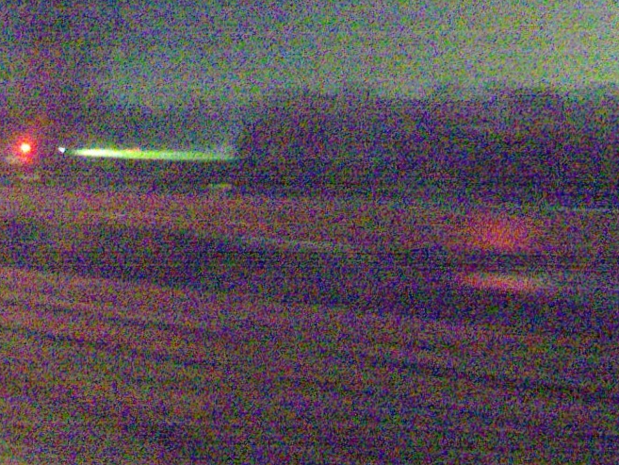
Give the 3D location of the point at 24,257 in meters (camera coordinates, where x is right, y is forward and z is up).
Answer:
(-6.53, 21.10, -0.62)

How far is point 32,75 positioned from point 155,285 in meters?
4.62

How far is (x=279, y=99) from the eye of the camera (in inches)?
3137

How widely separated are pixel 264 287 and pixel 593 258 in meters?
14.8

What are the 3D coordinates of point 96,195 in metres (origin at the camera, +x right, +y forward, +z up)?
(-1.08, 4.70, 0.17)

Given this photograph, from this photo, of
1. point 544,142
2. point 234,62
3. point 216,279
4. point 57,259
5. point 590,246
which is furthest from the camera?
point 544,142

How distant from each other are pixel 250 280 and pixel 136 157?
14435mm

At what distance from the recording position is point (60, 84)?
1795 cm

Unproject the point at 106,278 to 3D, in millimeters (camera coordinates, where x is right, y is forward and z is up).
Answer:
(-3885, 17976, -902)

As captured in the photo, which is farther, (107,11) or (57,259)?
(57,259)

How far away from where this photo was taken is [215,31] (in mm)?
17451

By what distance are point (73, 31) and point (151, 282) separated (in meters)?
5.12

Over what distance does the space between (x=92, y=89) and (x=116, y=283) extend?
3.79 meters

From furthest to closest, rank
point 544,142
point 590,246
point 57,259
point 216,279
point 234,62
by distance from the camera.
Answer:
1. point 544,142
2. point 57,259
3. point 216,279
4. point 234,62
5. point 590,246

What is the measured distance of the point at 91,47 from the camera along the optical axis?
58.6ft

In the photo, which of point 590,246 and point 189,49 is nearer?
point 590,246

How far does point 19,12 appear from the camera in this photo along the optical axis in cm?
1724

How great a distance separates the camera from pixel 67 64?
18.1 meters

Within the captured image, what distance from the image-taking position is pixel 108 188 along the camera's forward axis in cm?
460

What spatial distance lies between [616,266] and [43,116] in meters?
15.8

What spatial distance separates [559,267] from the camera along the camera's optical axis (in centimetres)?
371

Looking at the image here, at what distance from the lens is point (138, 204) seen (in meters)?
4.55

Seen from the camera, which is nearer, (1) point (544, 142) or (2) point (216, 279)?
(2) point (216, 279)
